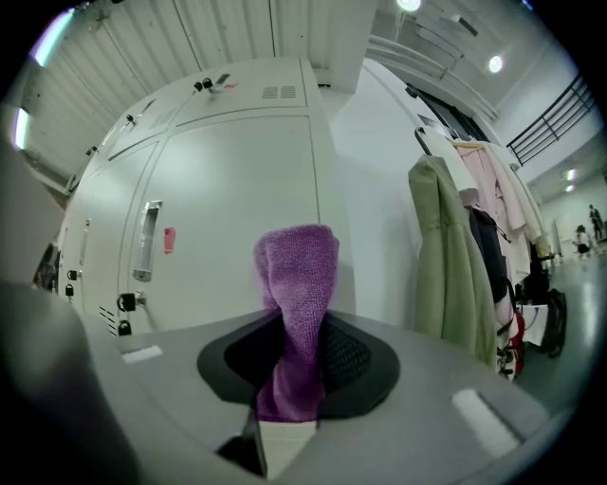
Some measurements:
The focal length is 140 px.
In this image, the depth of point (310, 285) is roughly 9 cm.
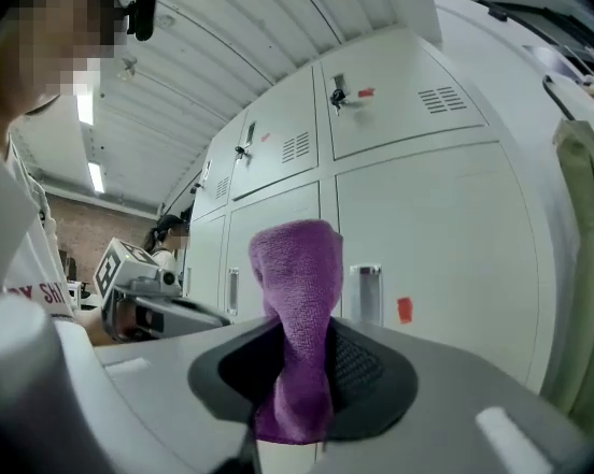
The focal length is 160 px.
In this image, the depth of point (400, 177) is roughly 20 cm.
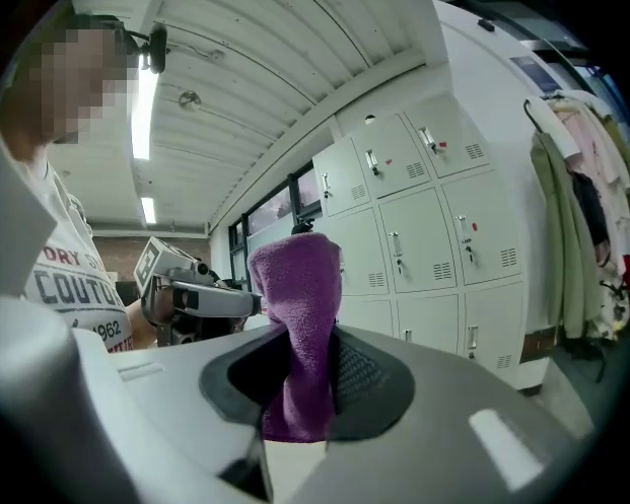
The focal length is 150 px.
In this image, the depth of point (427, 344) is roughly 56 cm.
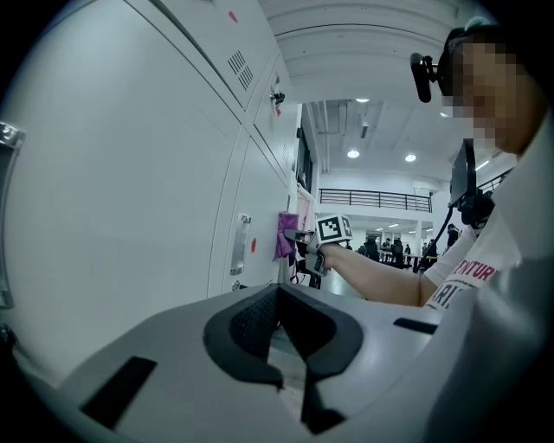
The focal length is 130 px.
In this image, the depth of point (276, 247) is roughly 42 cm.
